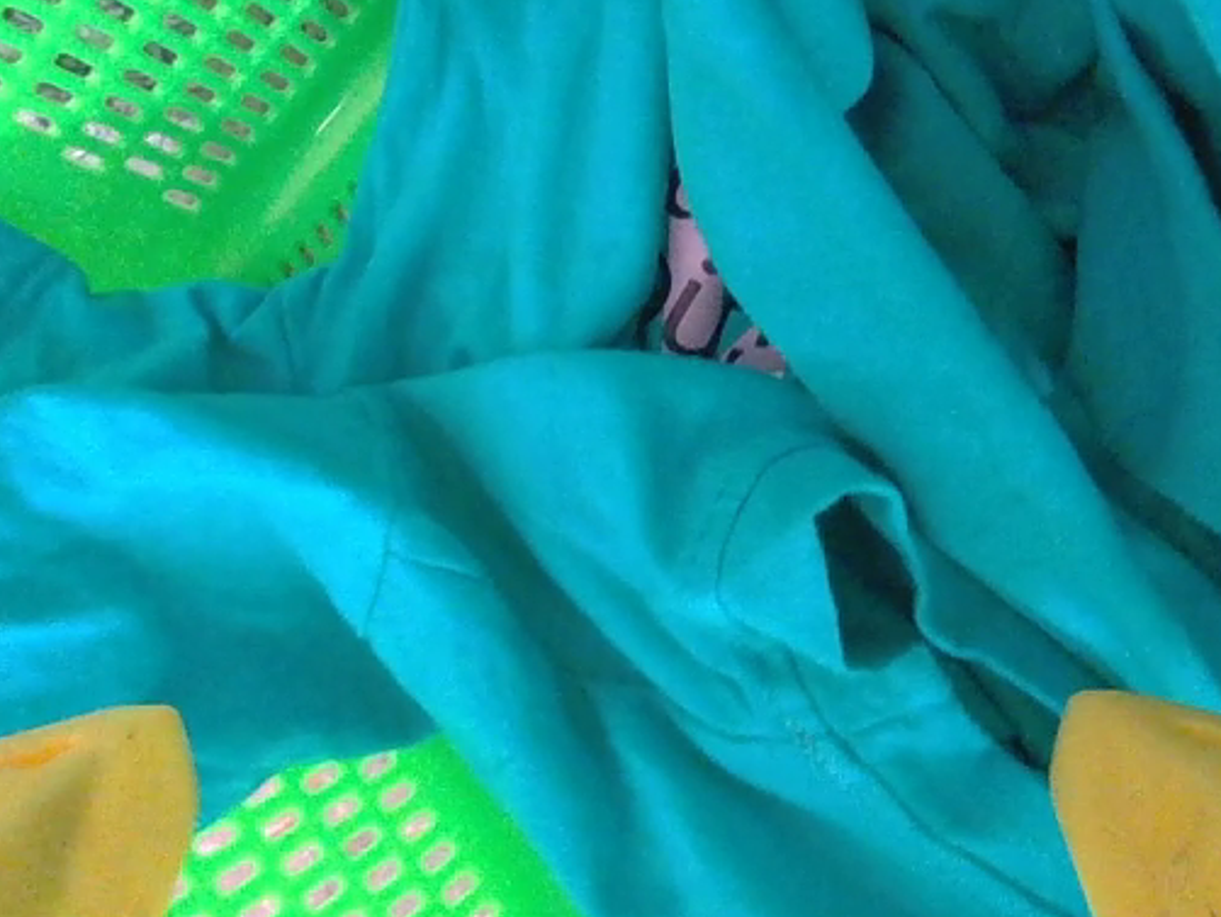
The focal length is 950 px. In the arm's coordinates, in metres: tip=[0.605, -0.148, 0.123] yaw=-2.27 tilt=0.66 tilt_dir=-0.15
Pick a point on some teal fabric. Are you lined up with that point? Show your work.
Teal fabric: at (801, 711)
Spot straight below the gripper: (752, 656)
Error right in the image ≈ 0.006 m
Error up in the image ≈ -0.008 m
Image right, in the arm's axes = (cos(yaw), sin(yaw)) = (cos(-2.27), sin(-2.27)) = (-0.644, -0.765)
Image up, in the arm's axes = (-sin(yaw), cos(yaw)) = (0.765, -0.644)
Move = error right × image right + error up × image up = 0.006 × (-0.644, -0.765) + (-0.008) × (0.765, -0.644) = (-0.010, 0.001) m
New position = tip + move = (0.605, -0.148) + (-0.010, 0.001) = (0.595, -0.147) m
Length of the move = √((-0.010)² + 0.001²) = 0.010 m
Lined up (within 0.02 m)? 0.010 < 0.02, so yes
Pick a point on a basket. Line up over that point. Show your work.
Basket: at (115, 8)
Spot straight below the gripper: (752, 656)
Error right in the image ≈ -0.115 m
Error up in the image ≈ 0.118 m
Image right, in the arm's axes = (cos(yaw), sin(yaw)) = (cos(-2.27), sin(-2.27)) = (-0.644, -0.765)
Image up, in the arm's axes = (-sin(yaw), cos(yaw)) = (0.765, -0.644)
Move = error right × image right + error up × image up = -0.115 × (-0.644, -0.765) + 0.118 × (0.765, -0.644) = (0.164, 0.012) m
New position = tip + move = (0.605, -0.148) + (0.164, 0.012) = (0.769, -0.136) m
Length of the move = √(0.164² + 0.012²) = 0.164 m
Already lined up (within 0.02 m)? 0.164 ≥ 0.02, so no
